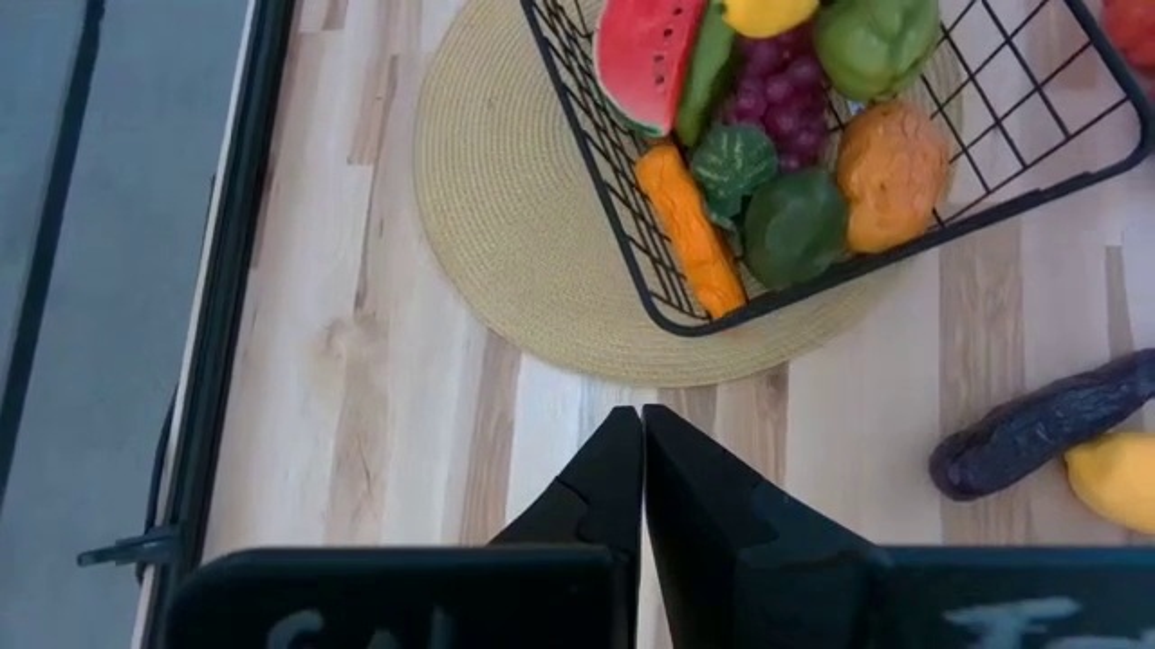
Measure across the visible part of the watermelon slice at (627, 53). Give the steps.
Real size ≈ 6.3 cm
Edge pixels: (593, 44), (686, 70)
Apparent size = √((686 - 593)² + (70 - 44)²) = 97 px
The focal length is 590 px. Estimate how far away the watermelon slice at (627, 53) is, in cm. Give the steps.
Distance = focal length × real size / apparent size = 590 × 6.3 / 97 = 38.3 cm
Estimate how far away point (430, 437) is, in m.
0.404
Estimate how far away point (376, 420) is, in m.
0.413
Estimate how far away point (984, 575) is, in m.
0.035
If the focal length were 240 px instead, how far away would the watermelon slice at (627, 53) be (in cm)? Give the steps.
Distance = focal length × real size / apparent size = 240 × 6.3 / 97 = 15.6 cm
